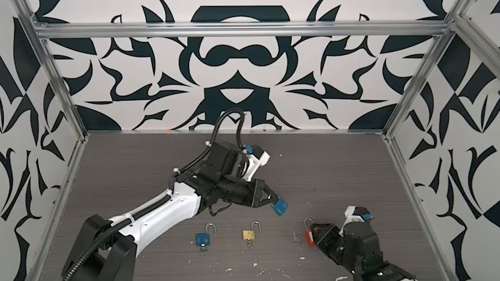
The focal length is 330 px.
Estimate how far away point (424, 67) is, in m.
1.05
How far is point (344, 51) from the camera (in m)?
1.03
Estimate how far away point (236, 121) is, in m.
1.26
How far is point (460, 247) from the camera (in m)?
0.92
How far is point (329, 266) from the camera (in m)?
0.91
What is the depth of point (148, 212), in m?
0.54
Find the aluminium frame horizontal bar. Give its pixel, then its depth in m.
(430, 28), 0.965 m
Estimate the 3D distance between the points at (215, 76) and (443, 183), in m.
0.80
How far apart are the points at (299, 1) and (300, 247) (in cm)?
70.1
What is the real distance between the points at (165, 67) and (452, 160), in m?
0.93
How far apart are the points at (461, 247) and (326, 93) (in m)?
0.63
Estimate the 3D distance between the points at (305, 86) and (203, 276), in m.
0.72
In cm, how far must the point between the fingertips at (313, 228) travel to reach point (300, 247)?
9.5
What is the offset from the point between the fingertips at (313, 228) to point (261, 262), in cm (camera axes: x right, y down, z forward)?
-13.6, 10.4, 4.0
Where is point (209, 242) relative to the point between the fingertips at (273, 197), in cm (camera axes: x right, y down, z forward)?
-16.7, 14.3, 12.3
